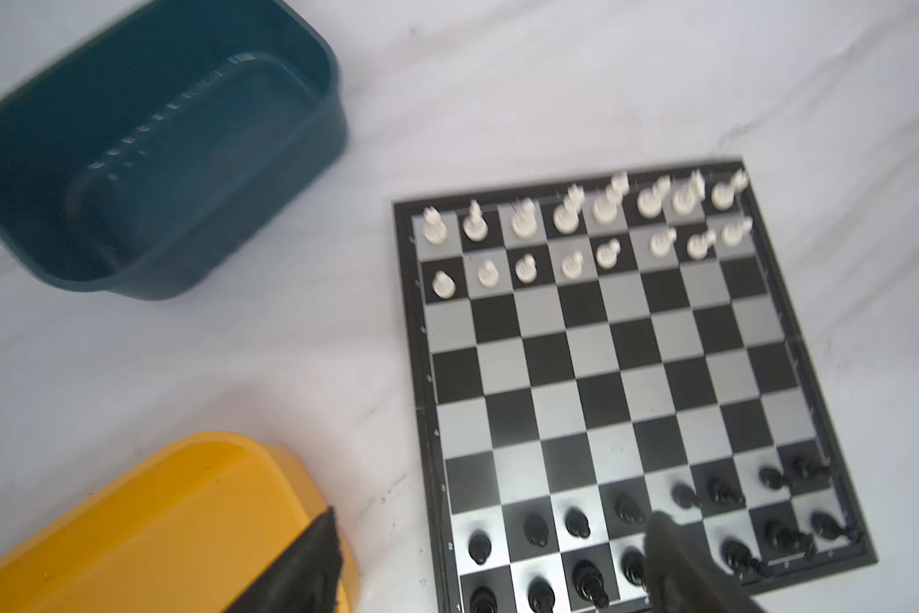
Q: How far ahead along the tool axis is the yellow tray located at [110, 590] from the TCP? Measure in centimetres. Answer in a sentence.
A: The remaining forward travel before the fingers are even with the yellow tray located at [110, 590] is 9.5 cm.
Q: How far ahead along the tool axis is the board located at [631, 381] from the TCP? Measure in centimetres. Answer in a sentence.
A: The remaining forward travel before the fingers are even with the board located at [631, 381] is 18.0 cm.
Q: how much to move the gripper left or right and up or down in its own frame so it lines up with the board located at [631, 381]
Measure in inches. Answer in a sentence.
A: To center the board located at [631, 381] on the tool axis, the gripper moves 4.3 in right and 3.3 in down.
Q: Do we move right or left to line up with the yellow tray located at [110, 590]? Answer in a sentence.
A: With respect to the fingers, the yellow tray located at [110, 590] is located on the left.
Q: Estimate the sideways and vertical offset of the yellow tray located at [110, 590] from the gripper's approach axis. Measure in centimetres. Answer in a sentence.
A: The in-plane displacement from the gripper axis to the yellow tray located at [110, 590] amounts to 25.8 cm left and 18.1 cm down.
